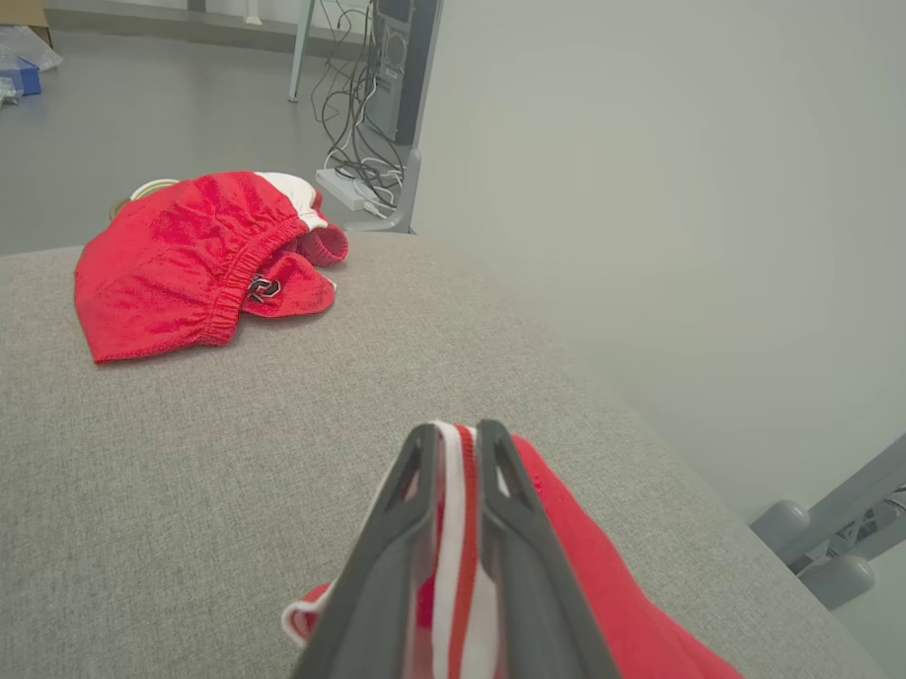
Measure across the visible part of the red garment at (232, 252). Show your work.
Real size ≈ 17.4 cm
Endpoints: (76, 305), (327, 220)
Apparent size = √((327 − 76)² + (305 − 220)²) = 265 px
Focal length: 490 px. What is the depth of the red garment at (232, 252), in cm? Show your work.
Distance from the camera = focal length × real size / apparent size = 490 × 17.4 / 265 = 32.2 cm
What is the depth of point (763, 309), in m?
0.497
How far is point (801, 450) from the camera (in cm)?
48.6
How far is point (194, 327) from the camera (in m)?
0.289
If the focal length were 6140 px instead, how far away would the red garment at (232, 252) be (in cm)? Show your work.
Distance from the camera = focal length × real size / apparent size = 6140 × 17.4 / 265 = 403.2 cm
